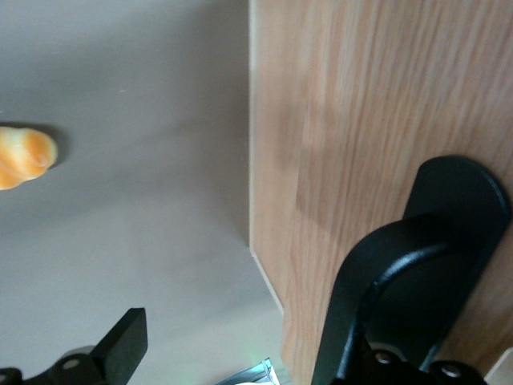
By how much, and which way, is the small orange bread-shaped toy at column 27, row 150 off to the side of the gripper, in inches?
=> 7.0 inches left
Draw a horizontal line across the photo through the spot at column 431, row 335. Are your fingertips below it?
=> no
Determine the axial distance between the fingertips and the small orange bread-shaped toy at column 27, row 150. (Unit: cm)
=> approximately 10.7 centimetres
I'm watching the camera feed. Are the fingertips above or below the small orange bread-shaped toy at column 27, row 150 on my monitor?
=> below
